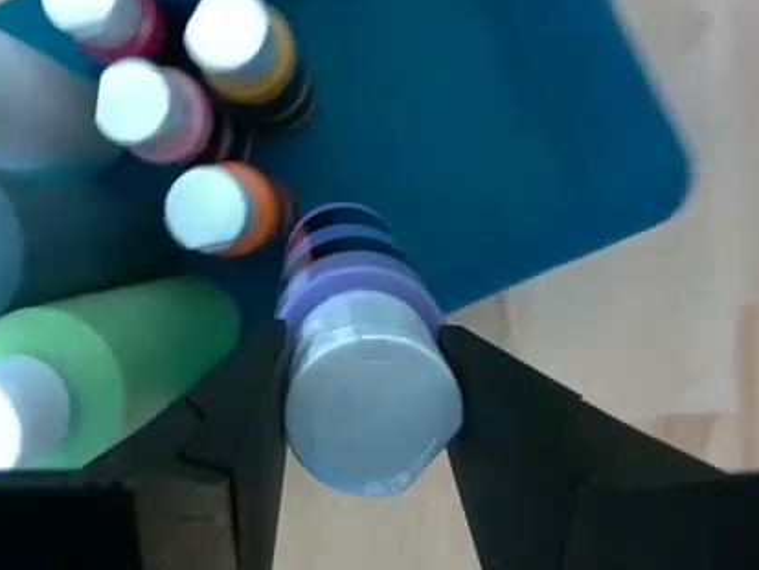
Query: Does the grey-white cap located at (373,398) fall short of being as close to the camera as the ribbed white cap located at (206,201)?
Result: no
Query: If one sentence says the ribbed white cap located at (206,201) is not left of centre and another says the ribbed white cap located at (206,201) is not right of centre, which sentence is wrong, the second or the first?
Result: the first
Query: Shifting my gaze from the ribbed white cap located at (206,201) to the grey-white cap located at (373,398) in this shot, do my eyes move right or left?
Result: right
